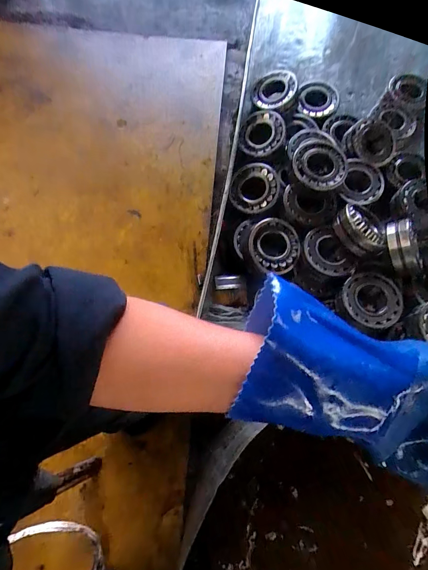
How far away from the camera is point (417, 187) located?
0.69m

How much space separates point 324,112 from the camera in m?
0.78

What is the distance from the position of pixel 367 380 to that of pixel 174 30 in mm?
1239

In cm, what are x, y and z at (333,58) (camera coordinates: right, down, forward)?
(34.1, -64.7, 89.8)

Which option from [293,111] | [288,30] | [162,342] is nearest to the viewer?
[162,342]

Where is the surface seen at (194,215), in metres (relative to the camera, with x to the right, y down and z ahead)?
(-0.052, -0.189, 0.856)

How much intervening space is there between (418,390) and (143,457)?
0.65m

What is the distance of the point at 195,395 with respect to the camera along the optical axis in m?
0.24

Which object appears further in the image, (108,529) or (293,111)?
(293,111)

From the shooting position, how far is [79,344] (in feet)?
0.80

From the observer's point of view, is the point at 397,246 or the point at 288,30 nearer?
the point at 397,246

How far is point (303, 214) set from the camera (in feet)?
2.19

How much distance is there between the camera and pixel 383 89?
86.0 centimetres

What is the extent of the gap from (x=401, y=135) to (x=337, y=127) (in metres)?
0.16

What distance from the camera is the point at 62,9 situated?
3.892 feet

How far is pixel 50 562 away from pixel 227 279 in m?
0.69

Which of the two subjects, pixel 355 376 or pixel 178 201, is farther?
pixel 178 201

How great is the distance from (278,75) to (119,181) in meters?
0.54

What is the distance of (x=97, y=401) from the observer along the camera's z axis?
0.855 ft

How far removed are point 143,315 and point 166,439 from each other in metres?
0.57

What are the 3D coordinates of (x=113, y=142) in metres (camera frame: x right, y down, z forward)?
(-0.305, -0.432, 0.952)

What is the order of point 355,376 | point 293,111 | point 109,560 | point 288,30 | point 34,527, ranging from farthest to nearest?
1. point 288,30
2. point 293,111
3. point 109,560
4. point 34,527
5. point 355,376

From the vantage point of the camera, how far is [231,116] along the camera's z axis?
95.7 cm
